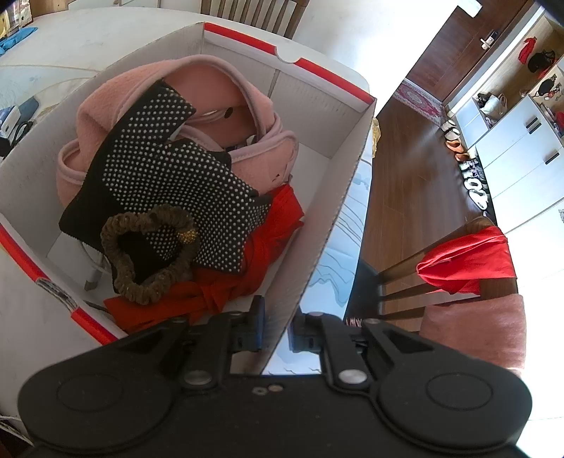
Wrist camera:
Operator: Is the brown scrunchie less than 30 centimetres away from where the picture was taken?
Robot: Yes.
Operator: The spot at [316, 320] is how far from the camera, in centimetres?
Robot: 10.2 centimetres.
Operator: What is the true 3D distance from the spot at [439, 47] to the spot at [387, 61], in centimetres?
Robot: 176.8 centimetres.
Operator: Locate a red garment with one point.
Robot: [465, 264]
